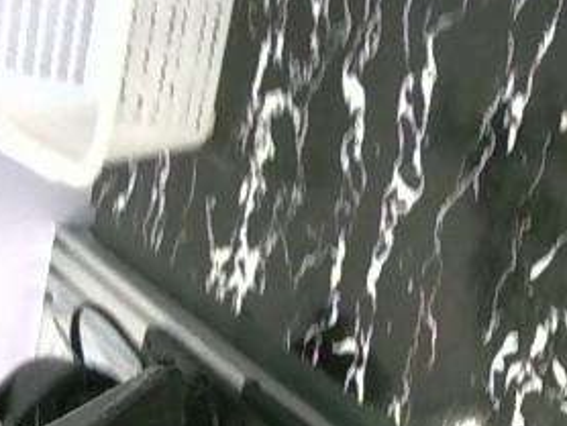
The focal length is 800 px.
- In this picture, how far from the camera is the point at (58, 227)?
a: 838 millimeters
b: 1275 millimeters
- a
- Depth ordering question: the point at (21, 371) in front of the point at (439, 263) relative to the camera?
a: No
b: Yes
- a
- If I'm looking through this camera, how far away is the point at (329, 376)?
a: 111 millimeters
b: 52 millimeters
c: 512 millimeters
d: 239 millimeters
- c
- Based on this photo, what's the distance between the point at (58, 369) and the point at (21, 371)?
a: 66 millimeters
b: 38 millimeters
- b
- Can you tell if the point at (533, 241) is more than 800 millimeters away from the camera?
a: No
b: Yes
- a
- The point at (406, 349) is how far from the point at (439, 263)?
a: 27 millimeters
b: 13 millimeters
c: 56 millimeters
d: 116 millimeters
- c
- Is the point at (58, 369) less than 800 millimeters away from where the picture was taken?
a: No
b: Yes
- b
